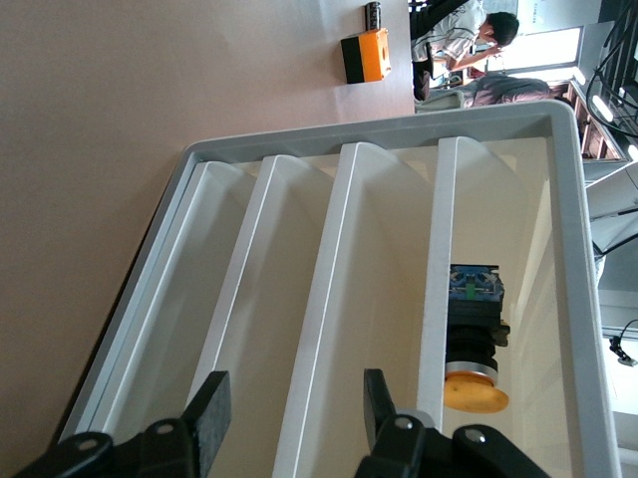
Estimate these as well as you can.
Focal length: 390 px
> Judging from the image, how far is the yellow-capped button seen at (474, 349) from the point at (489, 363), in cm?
1.1 cm
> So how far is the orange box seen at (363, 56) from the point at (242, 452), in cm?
64.1 cm
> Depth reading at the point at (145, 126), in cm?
29.0 cm
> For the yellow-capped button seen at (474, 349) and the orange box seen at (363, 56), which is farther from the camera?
the orange box
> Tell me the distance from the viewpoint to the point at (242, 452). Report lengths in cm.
22.4 cm
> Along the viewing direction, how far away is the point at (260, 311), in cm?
25.8 cm
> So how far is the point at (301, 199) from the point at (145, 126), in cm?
13.0 cm
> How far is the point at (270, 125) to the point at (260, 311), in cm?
27.5 cm
